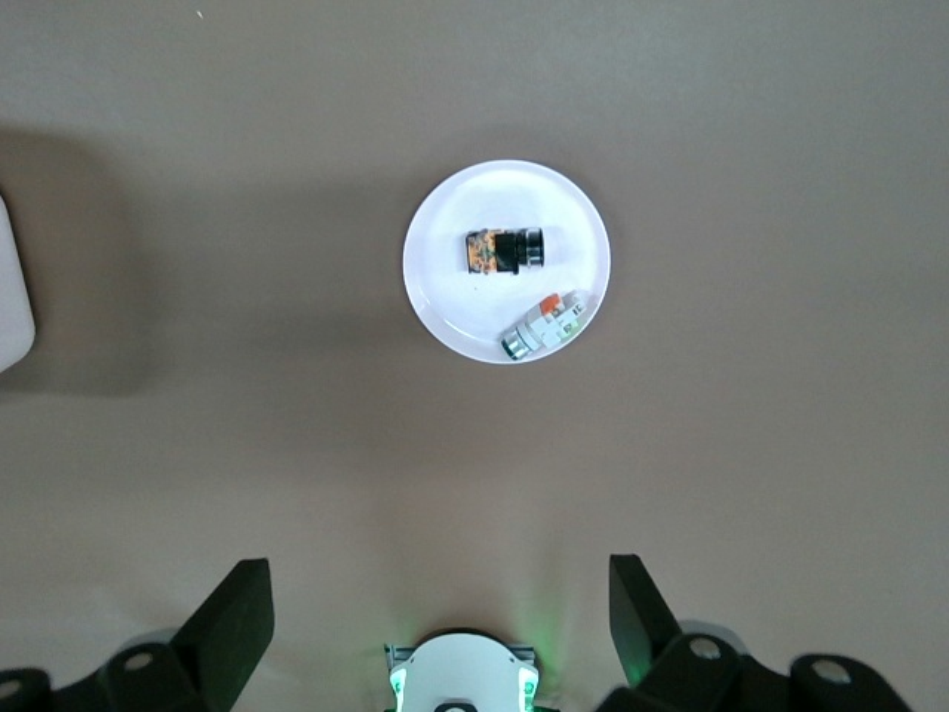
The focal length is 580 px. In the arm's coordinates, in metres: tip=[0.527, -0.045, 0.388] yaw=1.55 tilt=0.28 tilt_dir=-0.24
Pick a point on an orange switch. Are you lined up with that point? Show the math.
Orange switch: pixel (503, 249)
Spot straight below the gripper: (485, 269)
Gap right in the picture ≈ 0.016 m
Gap up in the picture ≈ 0.017 m
Picture right, in the arm's axes = (cos(yaw), sin(yaw)) = (cos(1.55), sin(1.55)) = (0.021, 1.000)
Picture up, in the arm's axes = (-sin(yaw), cos(yaw)) = (-1.000, 0.021)
Move = gap right * picture right + gap up * picture up = 0.016 * (0.021, 1.000) + 0.017 * (-1.000, 0.021) = (-0.017, 0.016) m
Target = tip + move = (0.527, -0.045) + (-0.017, 0.016) = (0.510, -0.029) m
Length of the move = sqrt((-0.017)^2 + 0.016^2) = 0.023 m
Lined up (within 0.02 m)? 0.023 >= 0.02, so no
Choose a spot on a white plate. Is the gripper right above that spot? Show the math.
White plate: pixel (442, 304)
Spot straight below the gripper: (485, 269)
Gap right in the picture ≈ -0.041 m
Gap up in the picture ≈ -0.039 m
Picture right, in the arm's axes = (cos(yaw), sin(yaw)) = (cos(1.55), sin(1.55)) = (0.021, 1.000)
Picture up, in the arm's axes = (-sin(yaw), cos(yaw)) = (-1.000, 0.021)
Move = gap right * picture right + gap up * picture up = -0.041 * (0.021, 1.000) + (-0.039) * (-1.000, 0.021) = (0.038, -0.042) m
Target = tip + move = (0.527, -0.045) + (0.038, -0.042) = (0.565, -0.087) m
Length of the move = sqrt(0.038^2 + (-0.042)^2) = 0.057 m
Lined up (within 0.02 m)? 0.057 >= 0.02, so no
